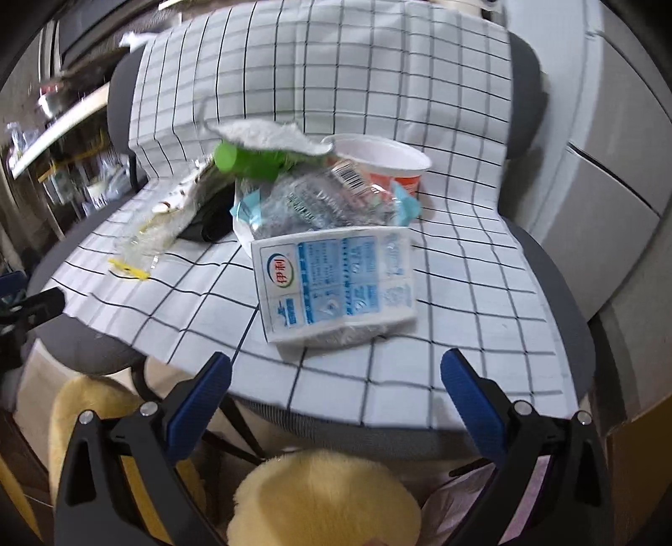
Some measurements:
- Point (151, 201) to the point located at (248, 161), how far, in centimetres?
- 30.2 centimetres
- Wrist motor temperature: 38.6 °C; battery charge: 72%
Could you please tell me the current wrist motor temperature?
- The wrist motor temperature is 38.6 °C.
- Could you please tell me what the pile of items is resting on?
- A chair covered with checked cloth
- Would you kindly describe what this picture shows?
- A gripper with two blue-padded fingers faces a chair draped in a white cloth with dark grid lines, on which sit a blue-and-white carton, a white tub, clear plastic packaging and other discarded items.
- Could you tell me how far apart the flattened blue-and-white milk carton located at (336, 281) and the white cup located at (381, 157) really are, in centimetres?
- 26.9 centimetres
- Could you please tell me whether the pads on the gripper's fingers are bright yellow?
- No, they are blue.
- The point located at (248, 161) — depth, in centimetres?
- 20.5 centimetres
